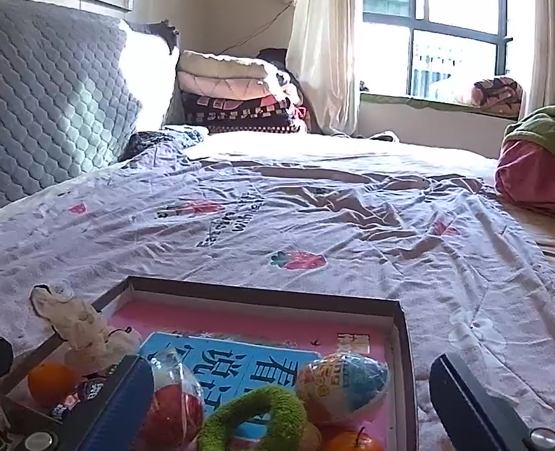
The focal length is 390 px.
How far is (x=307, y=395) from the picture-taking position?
231 mm

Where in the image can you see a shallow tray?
(403, 380)

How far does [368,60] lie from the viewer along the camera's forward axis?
3189 millimetres

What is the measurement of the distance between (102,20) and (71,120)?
1.696 feet

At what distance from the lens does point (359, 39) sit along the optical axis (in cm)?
246.5

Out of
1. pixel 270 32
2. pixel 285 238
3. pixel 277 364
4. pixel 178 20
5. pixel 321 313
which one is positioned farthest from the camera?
pixel 270 32

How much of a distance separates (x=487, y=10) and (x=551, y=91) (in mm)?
1181

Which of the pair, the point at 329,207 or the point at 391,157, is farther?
the point at 391,157

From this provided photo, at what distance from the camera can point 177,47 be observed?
179.0 cm

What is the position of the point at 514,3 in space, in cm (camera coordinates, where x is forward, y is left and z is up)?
(261.2, -207.6, 204.4)

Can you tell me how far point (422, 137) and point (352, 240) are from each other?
94.87 inches

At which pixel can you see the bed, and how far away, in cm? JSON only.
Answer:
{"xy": [330, 227], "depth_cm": 64.2}

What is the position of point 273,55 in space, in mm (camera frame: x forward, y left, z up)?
(2610, 38, 1220)

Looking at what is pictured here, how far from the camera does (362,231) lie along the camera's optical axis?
0.63m

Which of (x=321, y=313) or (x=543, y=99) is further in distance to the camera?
(x=543, y=99)

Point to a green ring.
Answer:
(252, 429)

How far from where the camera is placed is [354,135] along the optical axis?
2.75 m

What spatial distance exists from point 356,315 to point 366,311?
11 mm

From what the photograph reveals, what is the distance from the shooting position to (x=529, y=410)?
236 mm

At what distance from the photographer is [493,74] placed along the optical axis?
3.04m
